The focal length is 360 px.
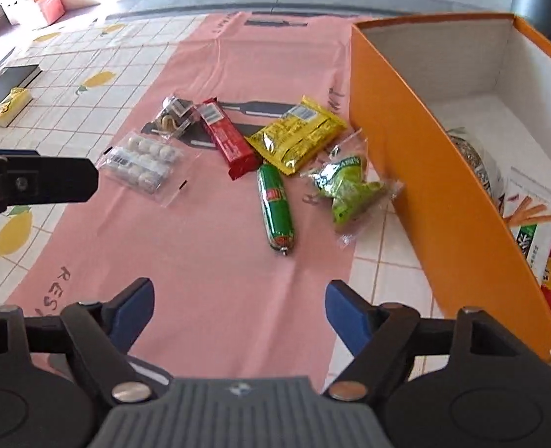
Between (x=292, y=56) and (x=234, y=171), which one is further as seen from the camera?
(x=292, y=56)

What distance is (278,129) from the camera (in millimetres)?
367

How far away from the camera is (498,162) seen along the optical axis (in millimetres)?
337

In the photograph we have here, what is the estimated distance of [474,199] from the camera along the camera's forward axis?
0.632ft

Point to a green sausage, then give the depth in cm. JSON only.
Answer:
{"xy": [276, 207], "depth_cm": 30.7}

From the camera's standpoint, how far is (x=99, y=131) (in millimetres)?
418

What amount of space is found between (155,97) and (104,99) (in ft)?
0.281

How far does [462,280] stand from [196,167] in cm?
26.7

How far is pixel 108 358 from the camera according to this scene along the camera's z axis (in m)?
0.066

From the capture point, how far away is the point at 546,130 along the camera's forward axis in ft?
1.062

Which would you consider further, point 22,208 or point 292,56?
point 292,56

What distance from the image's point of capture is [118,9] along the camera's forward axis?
163.4 cm

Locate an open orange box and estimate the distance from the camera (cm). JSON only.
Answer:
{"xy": [419, 162], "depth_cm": 25.1}

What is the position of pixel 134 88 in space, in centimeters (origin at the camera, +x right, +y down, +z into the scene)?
(-19.4, -18.7, 46.0)

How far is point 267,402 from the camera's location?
0.057m

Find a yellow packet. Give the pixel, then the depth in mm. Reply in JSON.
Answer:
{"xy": [298, 135], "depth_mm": 356}

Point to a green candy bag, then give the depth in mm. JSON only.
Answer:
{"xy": [350, 182], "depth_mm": 285}

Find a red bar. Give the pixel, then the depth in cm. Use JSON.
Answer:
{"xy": [229, 143], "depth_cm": 35.8}

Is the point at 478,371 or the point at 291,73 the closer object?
the point at 478,371

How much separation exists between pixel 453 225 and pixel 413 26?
0.199 metres

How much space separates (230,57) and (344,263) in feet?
1.094

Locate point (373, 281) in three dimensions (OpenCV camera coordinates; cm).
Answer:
(7.8, 4.7, 28.6)

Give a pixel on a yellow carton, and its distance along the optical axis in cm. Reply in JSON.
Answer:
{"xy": [11, 106], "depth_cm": 45.8}
